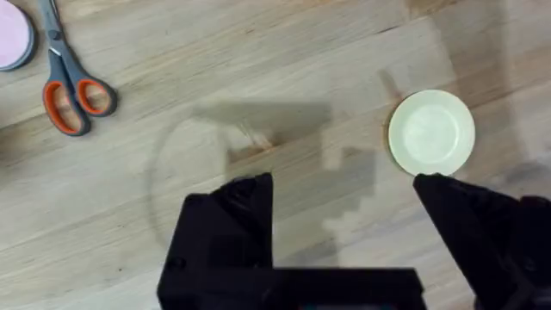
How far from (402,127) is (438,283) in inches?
8.56

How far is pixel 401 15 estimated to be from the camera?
0.404 meters

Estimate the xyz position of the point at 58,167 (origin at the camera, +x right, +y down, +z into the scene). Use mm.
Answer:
(-263, 11, 385)

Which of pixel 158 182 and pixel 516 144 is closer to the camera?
pixel 158 182

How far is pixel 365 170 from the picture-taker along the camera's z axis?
0.410 metres

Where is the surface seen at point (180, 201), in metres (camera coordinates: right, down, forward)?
(-0.117, 0.054, 0.397)

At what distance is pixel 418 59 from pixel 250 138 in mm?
242

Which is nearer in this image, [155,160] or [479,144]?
[155,160]

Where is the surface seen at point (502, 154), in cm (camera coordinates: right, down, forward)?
(30.8, -0.5, 42.1)

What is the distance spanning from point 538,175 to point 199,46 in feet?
1.580

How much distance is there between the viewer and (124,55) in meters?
0.384

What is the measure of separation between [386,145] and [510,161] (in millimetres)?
172

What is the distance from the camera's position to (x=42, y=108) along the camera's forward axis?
1.251ft

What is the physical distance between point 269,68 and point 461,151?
27.1cm

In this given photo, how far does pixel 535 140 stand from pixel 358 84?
0.255 metres

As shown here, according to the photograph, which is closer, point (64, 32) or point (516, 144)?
point (64, 32)

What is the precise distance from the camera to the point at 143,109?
0.389m

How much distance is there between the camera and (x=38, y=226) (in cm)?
38.7

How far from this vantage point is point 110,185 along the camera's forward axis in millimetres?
390

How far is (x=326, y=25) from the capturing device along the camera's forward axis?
1.306ft

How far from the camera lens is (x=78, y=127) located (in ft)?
1.255
